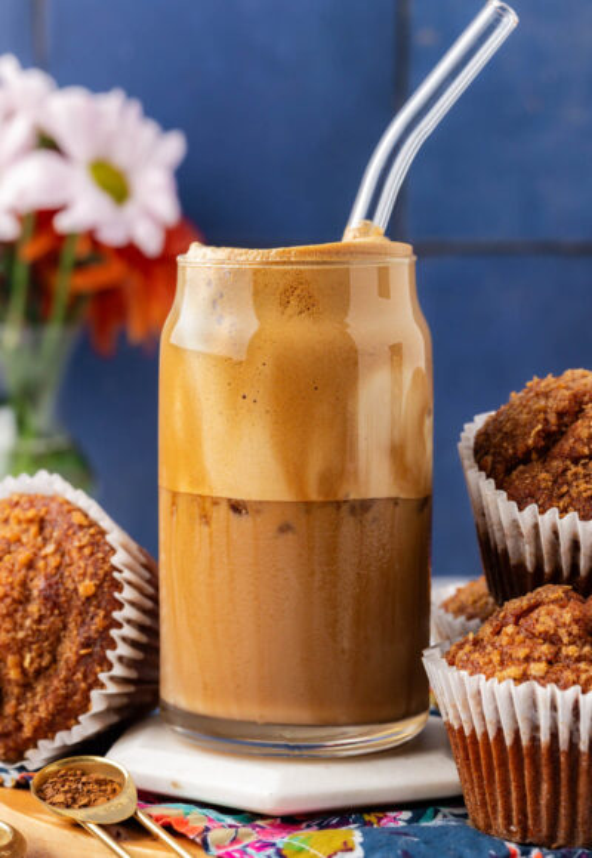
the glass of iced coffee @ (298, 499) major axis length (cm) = 13.4
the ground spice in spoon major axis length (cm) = 2.2
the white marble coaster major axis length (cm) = 9.2
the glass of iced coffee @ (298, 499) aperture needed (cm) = 7.1
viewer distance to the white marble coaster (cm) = 49.4
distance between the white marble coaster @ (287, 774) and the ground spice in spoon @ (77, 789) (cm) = 5.6
